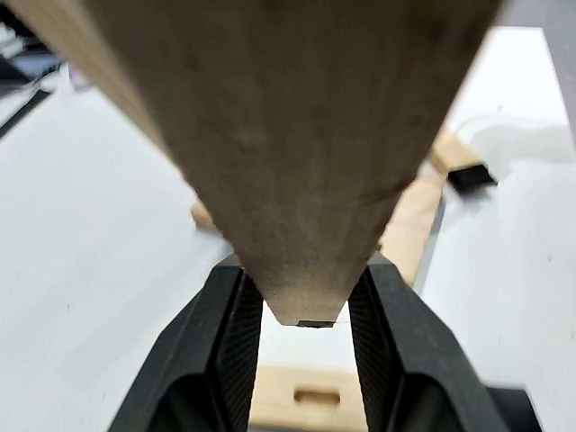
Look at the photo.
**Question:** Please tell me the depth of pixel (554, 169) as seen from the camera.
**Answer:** 30.1 cm

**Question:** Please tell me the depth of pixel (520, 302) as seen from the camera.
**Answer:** 21.9 cm

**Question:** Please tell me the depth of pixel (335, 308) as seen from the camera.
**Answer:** 8.8 cm

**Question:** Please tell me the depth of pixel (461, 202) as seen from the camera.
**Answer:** 28.9 cm

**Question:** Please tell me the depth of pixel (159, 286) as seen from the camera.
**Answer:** 26.8 cm

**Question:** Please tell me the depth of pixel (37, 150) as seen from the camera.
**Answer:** 45.4 cm

